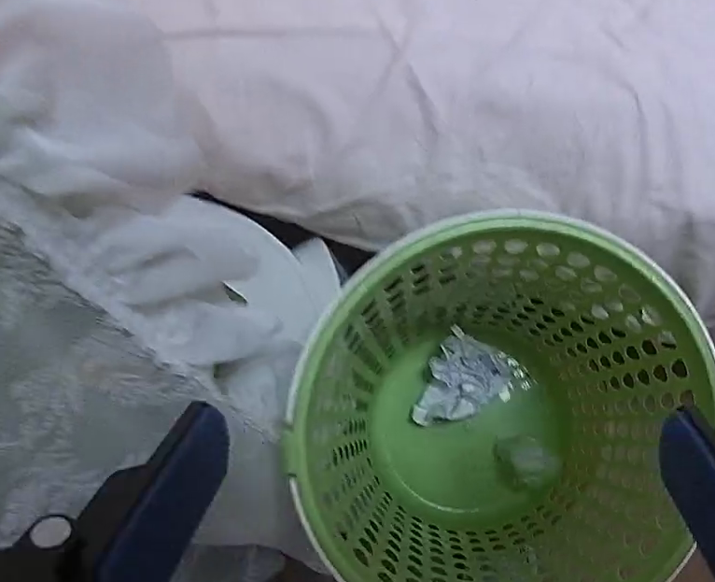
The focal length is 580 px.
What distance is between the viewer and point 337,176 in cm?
39.1

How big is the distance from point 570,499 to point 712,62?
15.12 inches

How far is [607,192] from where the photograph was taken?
359mm

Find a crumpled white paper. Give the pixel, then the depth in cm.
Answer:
(462, 390), 52.9 cm

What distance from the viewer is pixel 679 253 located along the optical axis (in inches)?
14.22

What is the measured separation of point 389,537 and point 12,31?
0.371 m

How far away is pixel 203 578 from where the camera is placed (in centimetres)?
47.2

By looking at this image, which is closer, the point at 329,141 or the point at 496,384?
the point at 329,141

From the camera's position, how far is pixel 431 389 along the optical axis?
530 mm

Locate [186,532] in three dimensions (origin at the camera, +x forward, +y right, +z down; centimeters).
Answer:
(9.4, -3.2, 4.3)

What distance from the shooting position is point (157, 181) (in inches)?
7.80

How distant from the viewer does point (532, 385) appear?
0.528 metres

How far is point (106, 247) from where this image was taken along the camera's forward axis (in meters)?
0.193

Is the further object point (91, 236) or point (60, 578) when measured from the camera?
point (91, 236)

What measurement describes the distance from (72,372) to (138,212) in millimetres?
67

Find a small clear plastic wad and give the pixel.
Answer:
(528, 461)

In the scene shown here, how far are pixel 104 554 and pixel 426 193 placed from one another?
34.2 centimetres

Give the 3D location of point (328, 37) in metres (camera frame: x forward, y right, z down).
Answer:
(0.386, -0.025, -0.181)

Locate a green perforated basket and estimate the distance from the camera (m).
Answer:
(639, 329), 0.348 m

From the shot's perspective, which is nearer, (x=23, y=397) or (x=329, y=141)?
(x=23, y=397)
